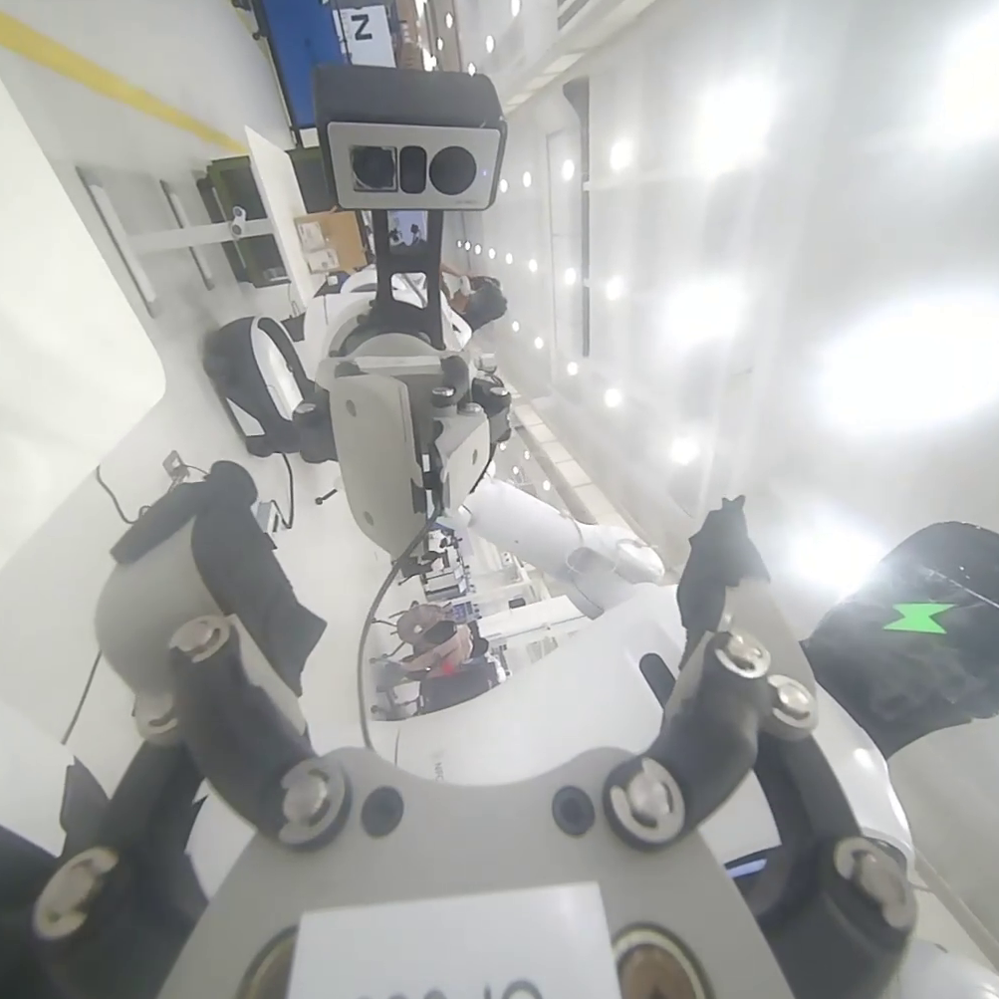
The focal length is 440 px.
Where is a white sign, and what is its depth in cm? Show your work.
Location: (529, 956)
Edges: (296, 953), (612, 953)
Span in the image = 612 - 296 = 316 px
True span ≈ 3.4 cm
Depth = focal length × true span / span in the image = 440 × 3.4 / 316 = 4.7 cm
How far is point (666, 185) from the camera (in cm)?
473.1
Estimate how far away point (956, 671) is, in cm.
42.4
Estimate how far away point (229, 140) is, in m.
3.354
